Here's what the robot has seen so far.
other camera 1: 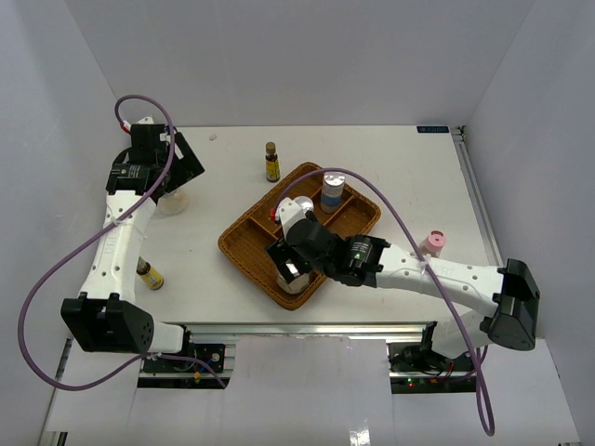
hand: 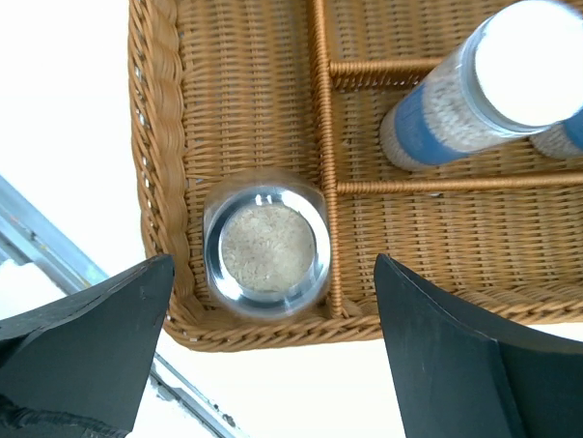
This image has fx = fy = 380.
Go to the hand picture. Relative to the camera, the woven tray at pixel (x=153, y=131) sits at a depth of 0.255 m.
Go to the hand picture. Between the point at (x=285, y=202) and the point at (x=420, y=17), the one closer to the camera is the point at (x=285, y=202).
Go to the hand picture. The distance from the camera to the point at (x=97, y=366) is 0.093 m.
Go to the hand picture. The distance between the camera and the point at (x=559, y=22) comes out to 0.168 m.
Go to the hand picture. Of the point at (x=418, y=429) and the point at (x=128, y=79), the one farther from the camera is the point at (x=128, y=79).
